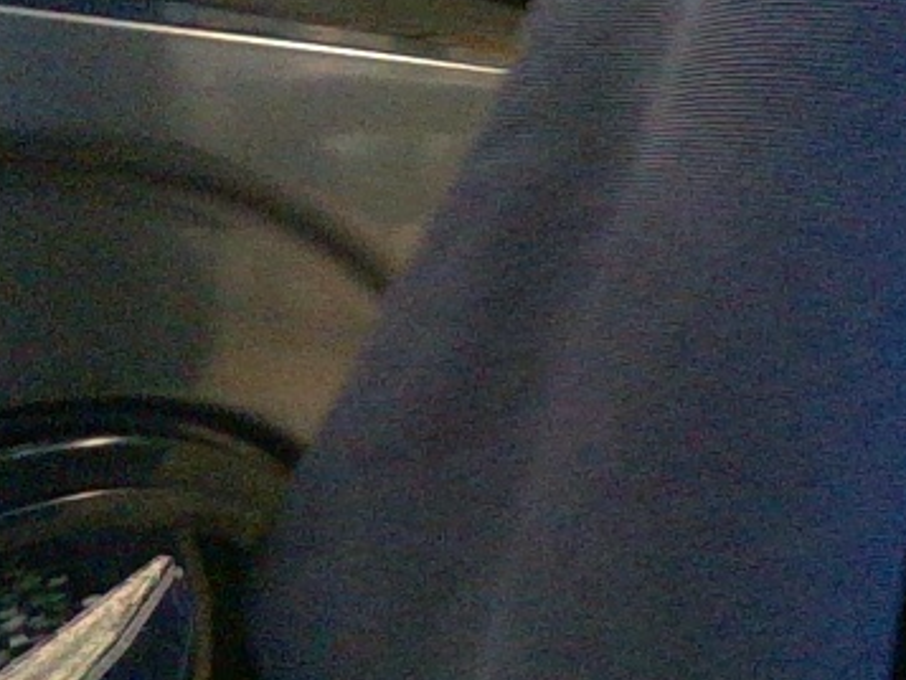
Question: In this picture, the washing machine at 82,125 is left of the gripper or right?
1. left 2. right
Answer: 1.

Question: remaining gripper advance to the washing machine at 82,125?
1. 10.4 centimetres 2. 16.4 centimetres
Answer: 2.

